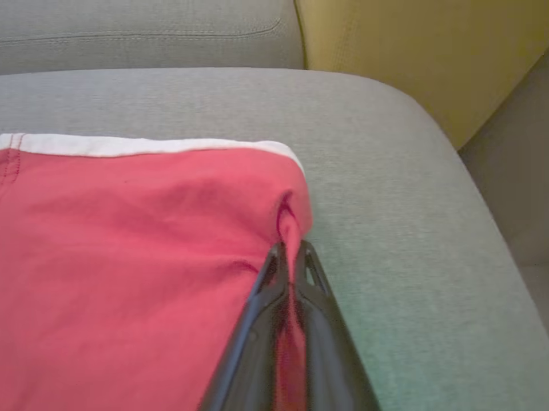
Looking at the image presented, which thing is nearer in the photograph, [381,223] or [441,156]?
[381,223]

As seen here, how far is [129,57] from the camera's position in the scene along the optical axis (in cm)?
36.1

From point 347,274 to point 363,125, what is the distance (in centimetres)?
15.1

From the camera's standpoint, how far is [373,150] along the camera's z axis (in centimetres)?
23.5

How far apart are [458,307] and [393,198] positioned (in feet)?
0.277

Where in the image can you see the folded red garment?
(122, 240)

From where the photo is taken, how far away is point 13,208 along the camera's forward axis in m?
0.154

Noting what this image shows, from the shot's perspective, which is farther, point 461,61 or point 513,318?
point 461,61

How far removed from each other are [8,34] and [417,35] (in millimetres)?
485

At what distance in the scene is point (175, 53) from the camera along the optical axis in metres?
0.367

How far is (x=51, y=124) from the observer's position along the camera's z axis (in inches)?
8.46

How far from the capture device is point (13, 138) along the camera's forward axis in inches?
7.46

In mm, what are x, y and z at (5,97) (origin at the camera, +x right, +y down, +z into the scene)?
(-215, -87, 232)

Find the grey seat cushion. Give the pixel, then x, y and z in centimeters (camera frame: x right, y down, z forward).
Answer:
[436, 217], at (12.1, 0.9, 20.4)

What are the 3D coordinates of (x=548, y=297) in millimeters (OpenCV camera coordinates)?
(559, 185, 519)

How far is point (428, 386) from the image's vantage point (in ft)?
0.437

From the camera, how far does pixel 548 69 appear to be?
1.185 ft

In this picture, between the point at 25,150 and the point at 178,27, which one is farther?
the point at 178,27
